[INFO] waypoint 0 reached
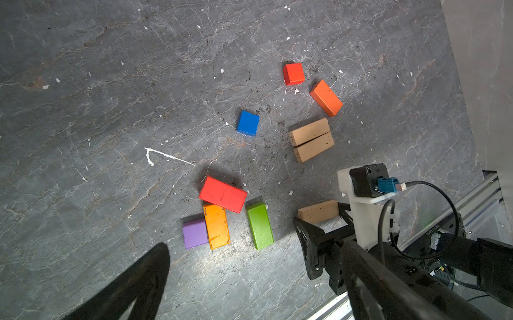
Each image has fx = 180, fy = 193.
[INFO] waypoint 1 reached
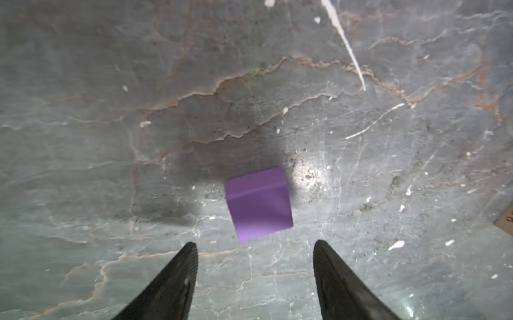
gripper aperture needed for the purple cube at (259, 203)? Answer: 0.030 m
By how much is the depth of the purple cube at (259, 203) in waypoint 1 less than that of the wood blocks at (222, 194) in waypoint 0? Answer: 0.160 m
